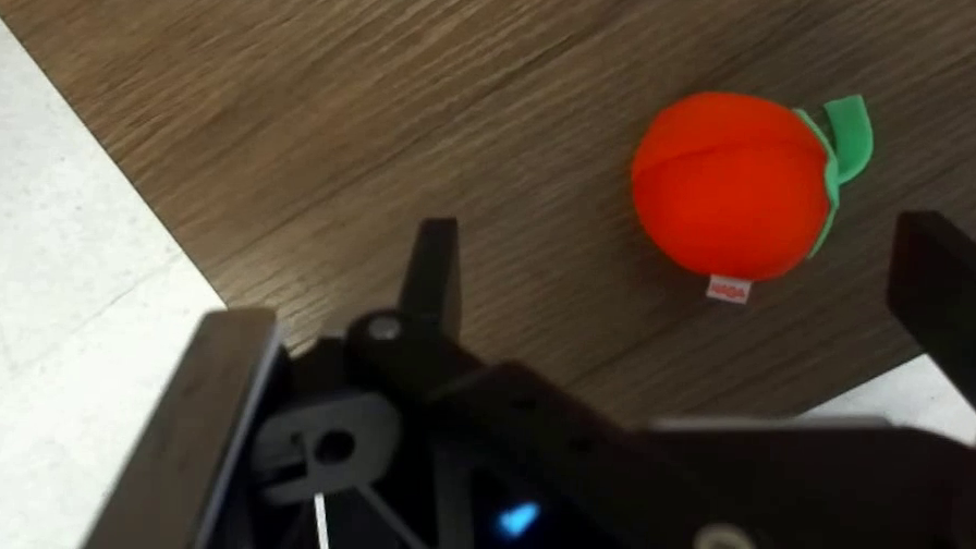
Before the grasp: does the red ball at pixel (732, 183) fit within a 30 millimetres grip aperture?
No.

